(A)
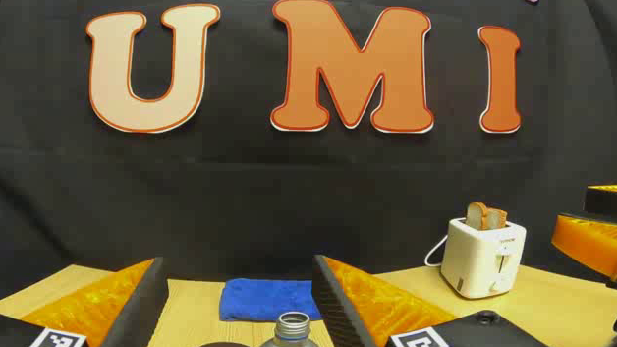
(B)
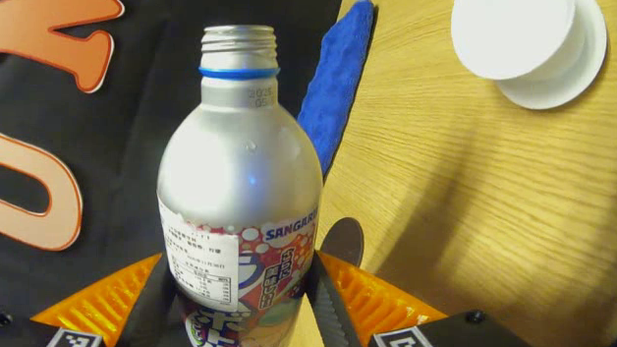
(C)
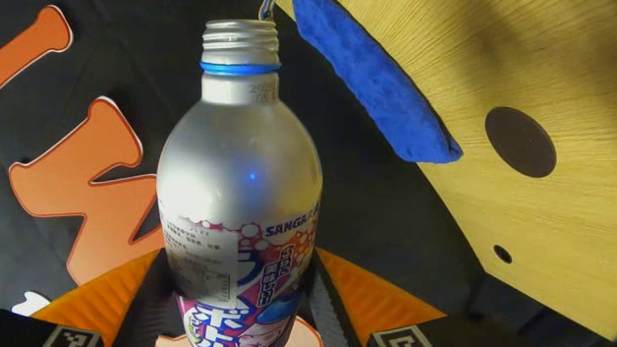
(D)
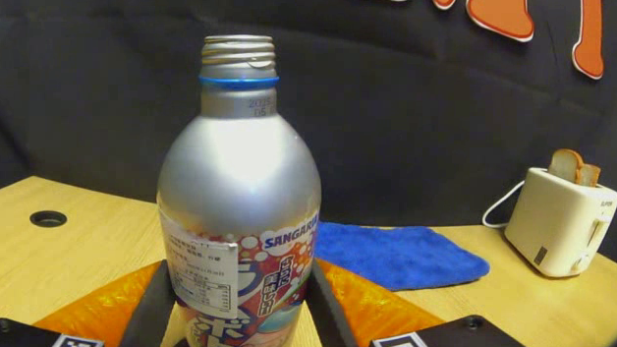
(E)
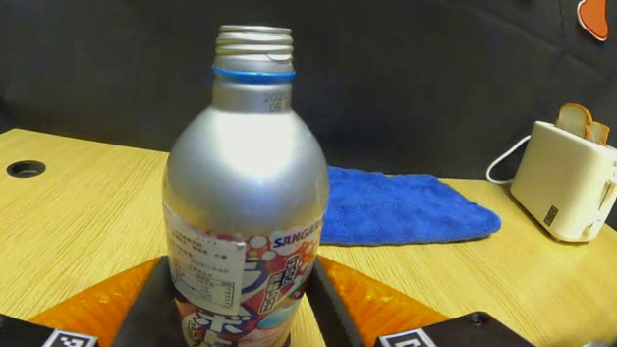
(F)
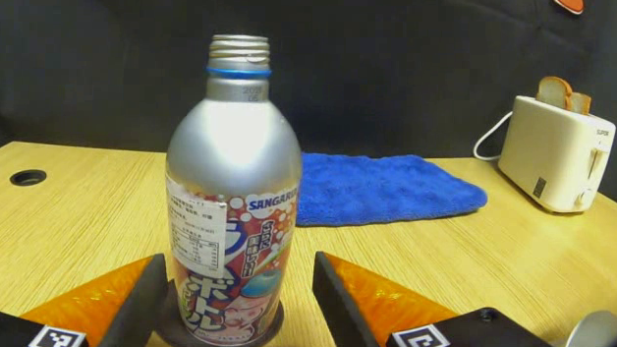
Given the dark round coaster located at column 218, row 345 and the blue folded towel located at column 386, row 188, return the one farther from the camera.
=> The blue folded towel
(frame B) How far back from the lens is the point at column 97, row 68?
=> 416 millimeters
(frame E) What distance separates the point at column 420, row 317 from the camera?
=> 97 millimeters
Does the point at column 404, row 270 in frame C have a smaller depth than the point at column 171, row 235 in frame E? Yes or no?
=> No
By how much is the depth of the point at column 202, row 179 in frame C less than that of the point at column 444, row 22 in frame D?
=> 291 millimeters
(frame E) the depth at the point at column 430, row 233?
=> 325 millimeters
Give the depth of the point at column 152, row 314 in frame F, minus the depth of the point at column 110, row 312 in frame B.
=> 35 millimeters
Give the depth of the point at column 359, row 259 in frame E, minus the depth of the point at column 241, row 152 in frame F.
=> 168 millimeters
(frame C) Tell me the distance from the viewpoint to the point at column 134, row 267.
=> 113 millimeters
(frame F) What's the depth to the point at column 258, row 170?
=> 113 millimeters
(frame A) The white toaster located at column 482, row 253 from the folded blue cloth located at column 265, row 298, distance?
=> 416 millimeters
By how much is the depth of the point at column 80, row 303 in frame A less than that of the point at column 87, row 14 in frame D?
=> 222 millimeters
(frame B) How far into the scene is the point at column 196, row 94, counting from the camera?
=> 499 millimeters
